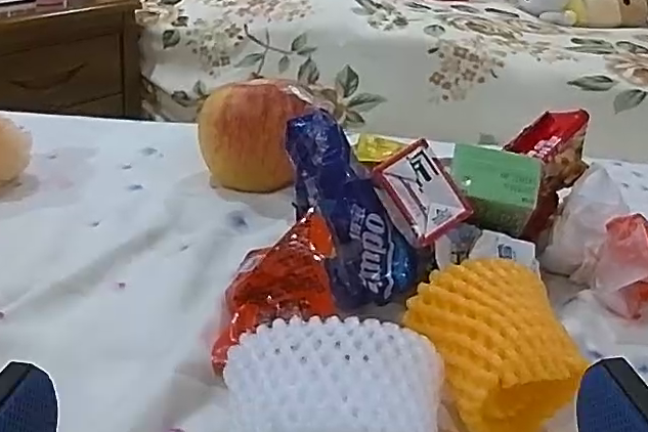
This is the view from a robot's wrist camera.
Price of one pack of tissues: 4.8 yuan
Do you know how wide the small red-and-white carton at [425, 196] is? Around 3.6 centimeters, I'd say.
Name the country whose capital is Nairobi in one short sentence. Nairobi is the capital of Kenya.
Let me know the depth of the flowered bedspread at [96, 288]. 32.2 centimeters from the camera.
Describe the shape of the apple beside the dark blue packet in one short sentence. The apple is round.
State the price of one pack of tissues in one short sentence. One pack of tissues costs 4.8 yuan.
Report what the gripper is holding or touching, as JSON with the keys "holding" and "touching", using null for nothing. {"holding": null, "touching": null}
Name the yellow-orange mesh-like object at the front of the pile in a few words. A foam fruit sleeve
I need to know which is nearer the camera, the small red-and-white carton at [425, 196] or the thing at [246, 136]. That would be the small red-and-white carton.
